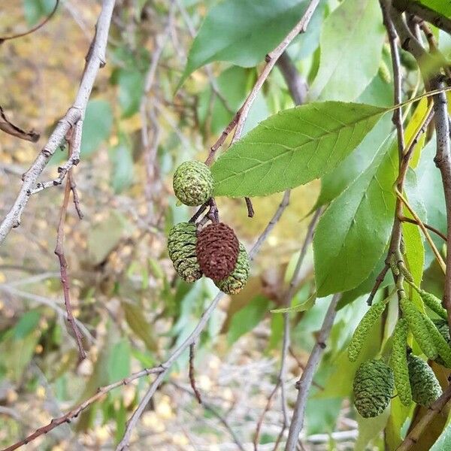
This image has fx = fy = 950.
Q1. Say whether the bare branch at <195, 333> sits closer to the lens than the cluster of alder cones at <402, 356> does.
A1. No

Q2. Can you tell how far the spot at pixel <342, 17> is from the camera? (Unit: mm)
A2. 396 mm

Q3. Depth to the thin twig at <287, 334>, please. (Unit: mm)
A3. 451 mm

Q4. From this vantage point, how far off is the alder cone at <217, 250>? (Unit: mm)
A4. 286 mm

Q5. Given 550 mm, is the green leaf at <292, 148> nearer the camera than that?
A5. Yes

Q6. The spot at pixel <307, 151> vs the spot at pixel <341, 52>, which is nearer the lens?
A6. The spot at pixel <307, 151>

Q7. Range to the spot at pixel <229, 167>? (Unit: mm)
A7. 302 mm

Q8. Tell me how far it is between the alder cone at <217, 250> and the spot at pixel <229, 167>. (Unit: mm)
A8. 31 mm

